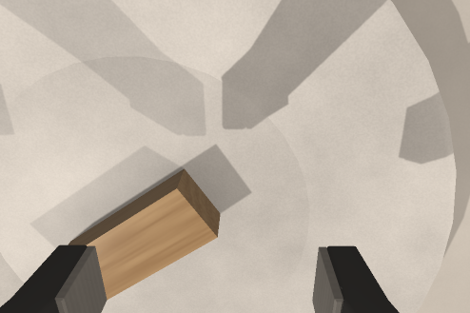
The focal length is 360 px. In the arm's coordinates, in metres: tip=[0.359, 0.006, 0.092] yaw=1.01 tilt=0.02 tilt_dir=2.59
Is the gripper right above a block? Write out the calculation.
Block: pixel (152, 232)
Going straight down, the gripper lands at: (220, 184)
Offset right in the picture ≈ -0.027 m
Offset up in the picture ≈ -0.013 m
Picture right, in the arm's axes = (cos(yaw), sin(yaw)) = (cos(1.01), sin(1.01)) = (0.532, 0.847)
Picture up, in the arm's axes = (-sin(yaw), cos(yaw)) = (-0.847, 0.532)
Move = offset right * picture right + offset up * picture up = -0.027 * (0.532, 0.847) + (-0.013) * (-0.847, 0.532) = (-0.003, -0.030) m
Target = tip + move = (0.359, 0.006) + (-0.003, -0.030) = (0.356, -0.024) m
Distance to move = sqrt((-0.003)^2 + (-0.030)^2) = 0.030 m
Lined up (within 0.02 m)? 0.030 >= 0.02, so no
